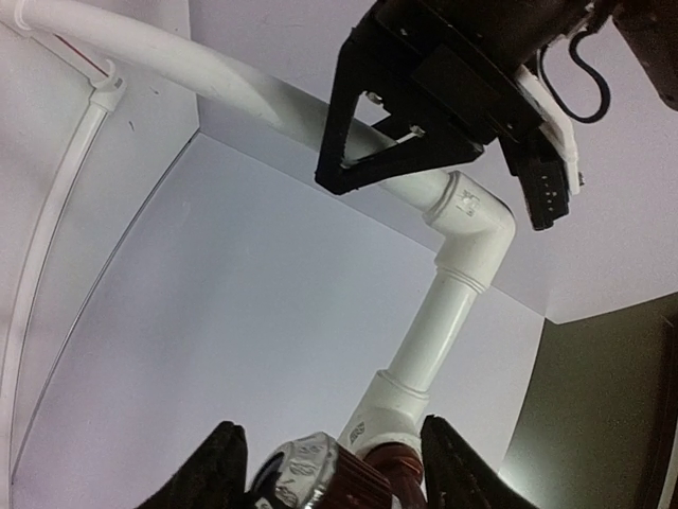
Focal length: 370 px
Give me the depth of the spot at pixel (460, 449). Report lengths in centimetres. 7
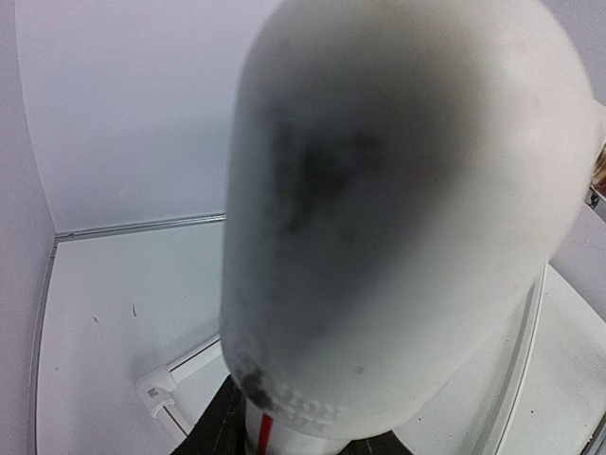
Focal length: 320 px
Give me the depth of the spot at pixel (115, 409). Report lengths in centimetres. 31
